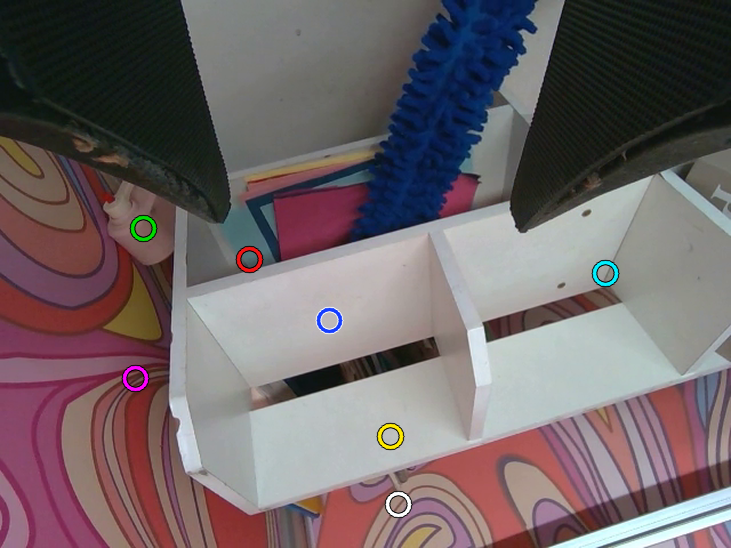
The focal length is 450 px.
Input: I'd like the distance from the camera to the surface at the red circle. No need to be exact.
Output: 19 in
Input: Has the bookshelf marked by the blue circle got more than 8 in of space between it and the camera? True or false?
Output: true
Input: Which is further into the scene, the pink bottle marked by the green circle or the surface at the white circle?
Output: the surface at the white circle
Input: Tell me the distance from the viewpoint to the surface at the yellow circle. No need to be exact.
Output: 15 in
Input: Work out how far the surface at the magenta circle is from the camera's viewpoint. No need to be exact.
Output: 17 in
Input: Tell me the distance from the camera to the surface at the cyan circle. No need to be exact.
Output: 17 in
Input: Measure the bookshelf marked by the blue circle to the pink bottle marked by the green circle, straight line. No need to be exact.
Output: 10 in
